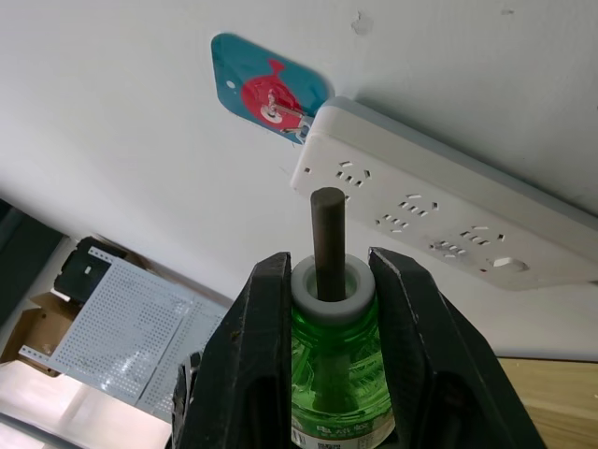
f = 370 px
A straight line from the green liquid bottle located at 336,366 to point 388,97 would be 0.134 m long.
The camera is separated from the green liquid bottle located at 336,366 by 0.087 m.
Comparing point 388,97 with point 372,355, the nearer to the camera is point 372,355.
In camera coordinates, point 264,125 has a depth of 0.229 m.
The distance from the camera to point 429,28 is 0.139 m.
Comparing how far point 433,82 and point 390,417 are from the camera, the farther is point 433,82.
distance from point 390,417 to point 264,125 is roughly 0.180 m
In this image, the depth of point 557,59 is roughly 0.132 m.
